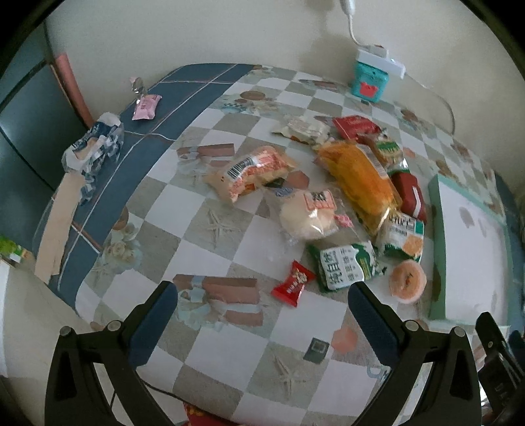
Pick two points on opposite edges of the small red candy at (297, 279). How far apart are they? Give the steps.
Physical size ≈ 4.2 cm
Edge pixels: (281, 302), (306, 267)
Size in the image = √((306 - 281)² + (302 - 267)²) = 43 px
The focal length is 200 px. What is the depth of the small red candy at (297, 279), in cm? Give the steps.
Distance = focal length × physical size / size in the image = 200 × 4.2 / 43 = 19.5 cm
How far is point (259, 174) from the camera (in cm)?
22.6
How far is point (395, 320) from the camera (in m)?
0.064
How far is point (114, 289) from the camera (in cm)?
19.1
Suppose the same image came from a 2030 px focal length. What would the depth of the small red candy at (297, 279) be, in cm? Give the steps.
Distance = focal length × physical size / size in the image = 2030 × 4.2 / 43 = 198.3 cm
